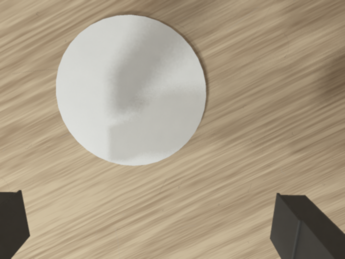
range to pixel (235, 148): 16.8 cm
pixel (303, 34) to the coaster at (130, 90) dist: 12.2 cm
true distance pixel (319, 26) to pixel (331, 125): 7.0 cm
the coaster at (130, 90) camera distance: 15.1 cm
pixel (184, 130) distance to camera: 15.9 cm
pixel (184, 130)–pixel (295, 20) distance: 10.4 cm
